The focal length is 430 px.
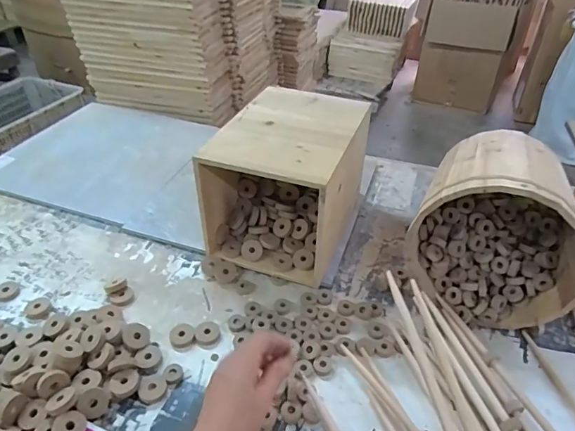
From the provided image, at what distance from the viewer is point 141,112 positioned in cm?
108.3

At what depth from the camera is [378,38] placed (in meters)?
2.441

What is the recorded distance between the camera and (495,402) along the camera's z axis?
1.627 feet

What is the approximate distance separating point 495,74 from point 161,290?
2.179m

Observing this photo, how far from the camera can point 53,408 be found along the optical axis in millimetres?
509

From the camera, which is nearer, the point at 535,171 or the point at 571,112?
the point at 535,171

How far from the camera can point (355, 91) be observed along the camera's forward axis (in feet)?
7.946

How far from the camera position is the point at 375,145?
6.976 ft

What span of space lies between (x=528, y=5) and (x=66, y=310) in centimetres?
236.1

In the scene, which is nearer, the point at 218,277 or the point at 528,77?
the point at 218,277

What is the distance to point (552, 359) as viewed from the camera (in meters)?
0.582

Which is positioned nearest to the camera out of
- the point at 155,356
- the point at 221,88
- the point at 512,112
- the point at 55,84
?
the point at 155,356

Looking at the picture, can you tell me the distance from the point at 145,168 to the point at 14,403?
22.51 inches

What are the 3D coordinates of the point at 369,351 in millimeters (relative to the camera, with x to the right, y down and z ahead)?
(112, 187, 593)

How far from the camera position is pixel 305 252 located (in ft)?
2.312

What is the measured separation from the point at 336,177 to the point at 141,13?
0.774 metres

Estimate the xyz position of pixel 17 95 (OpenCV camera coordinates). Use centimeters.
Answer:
(-127.8, -57.1, 206.7)

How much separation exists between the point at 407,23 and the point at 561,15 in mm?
761

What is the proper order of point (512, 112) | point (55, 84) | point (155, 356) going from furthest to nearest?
point (512, 112), point (55, 84), point (155, 356)

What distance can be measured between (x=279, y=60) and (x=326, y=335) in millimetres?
1297

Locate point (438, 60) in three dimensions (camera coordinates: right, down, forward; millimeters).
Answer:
(817, -840, 2331)

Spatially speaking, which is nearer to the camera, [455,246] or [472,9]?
[455,246]

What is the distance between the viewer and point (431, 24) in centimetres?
223.4
